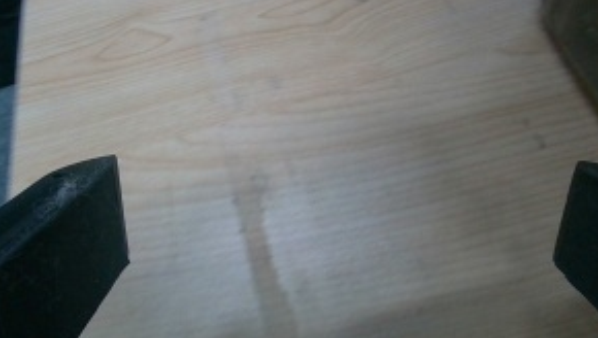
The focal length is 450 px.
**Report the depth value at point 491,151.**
The camera is 0.142 metres from point 491,151.

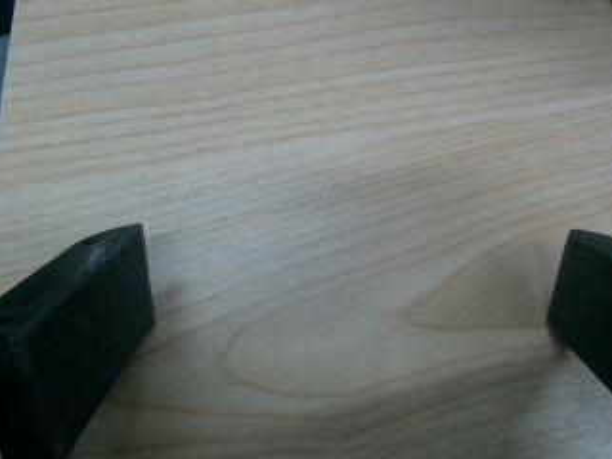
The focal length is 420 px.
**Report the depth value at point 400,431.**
The camera is 0.087 metres from point 400,431.

